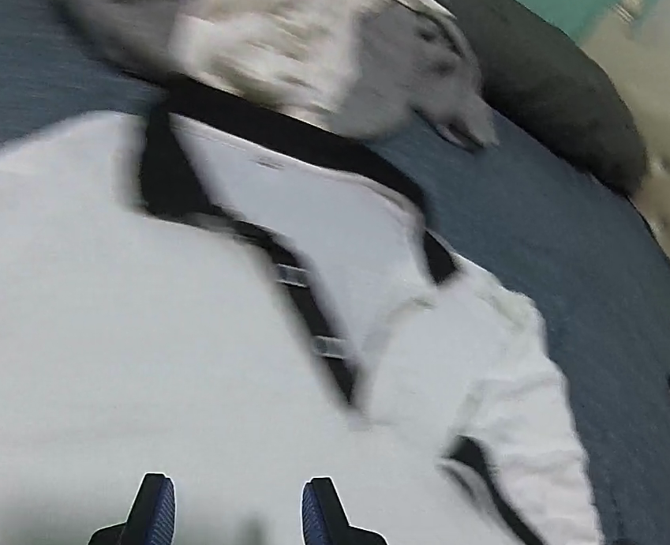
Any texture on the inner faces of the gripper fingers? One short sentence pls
The inner faces are blue with fine ridges.
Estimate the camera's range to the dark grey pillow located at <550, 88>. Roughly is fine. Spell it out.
seventy-seven centimetres
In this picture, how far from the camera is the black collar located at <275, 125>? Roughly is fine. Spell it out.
thirty-five centimetres
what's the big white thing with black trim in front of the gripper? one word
shirt
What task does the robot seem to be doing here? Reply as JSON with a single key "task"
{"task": "handling a garment laid out flat, possibly to fold it"}
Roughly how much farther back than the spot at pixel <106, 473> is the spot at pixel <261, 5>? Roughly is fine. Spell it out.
twenty-three centimetres
